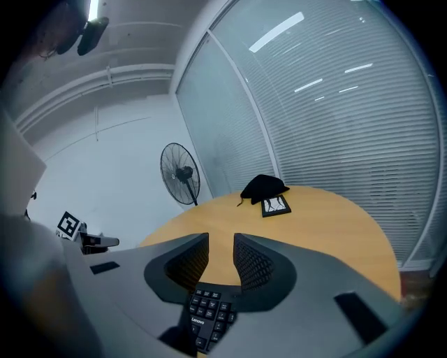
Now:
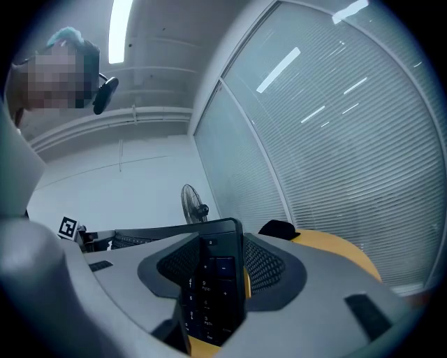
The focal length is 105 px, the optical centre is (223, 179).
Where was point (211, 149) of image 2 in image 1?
[195, 106]
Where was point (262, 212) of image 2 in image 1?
[250, 172]
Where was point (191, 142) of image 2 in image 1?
[172, 101]
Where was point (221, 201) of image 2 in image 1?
[206, 162]
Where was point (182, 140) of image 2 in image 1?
[163, 99]
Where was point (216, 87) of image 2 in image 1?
[203, 39]
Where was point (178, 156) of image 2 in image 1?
[159, 117]
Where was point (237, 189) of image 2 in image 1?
[222, 147]
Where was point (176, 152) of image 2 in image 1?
[156, 114]
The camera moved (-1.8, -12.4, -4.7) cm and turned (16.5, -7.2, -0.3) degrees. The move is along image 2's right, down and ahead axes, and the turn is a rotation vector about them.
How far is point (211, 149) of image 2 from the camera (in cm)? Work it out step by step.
In image 1: (195, 106)
Lens distortion: too large to triangulate
Depth: about 139.9 cm
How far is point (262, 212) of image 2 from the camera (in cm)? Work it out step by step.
In image 1: (250, 172)
Lens distortion: small
Without the rotation = (250, 172) rotated by (-16.5, 7.2, 0.3) degrees = (265, 203)
Shift in y = 203 - 212 = -9 px, too small to triangulate
Depth: about 90.1 cm
